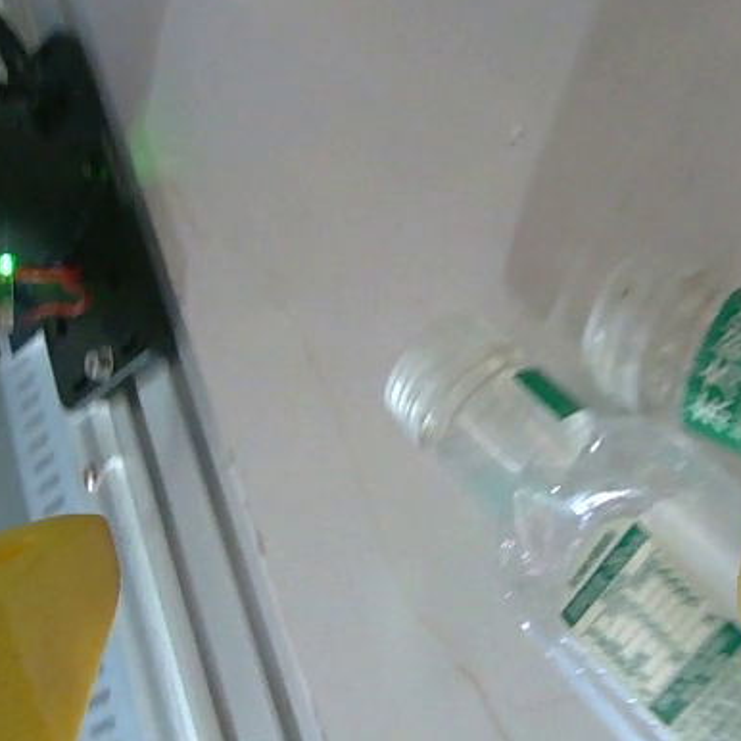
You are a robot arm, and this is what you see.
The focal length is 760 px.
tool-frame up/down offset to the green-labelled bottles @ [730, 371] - 0.02 meters down
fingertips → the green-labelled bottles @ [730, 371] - 0.10 meters
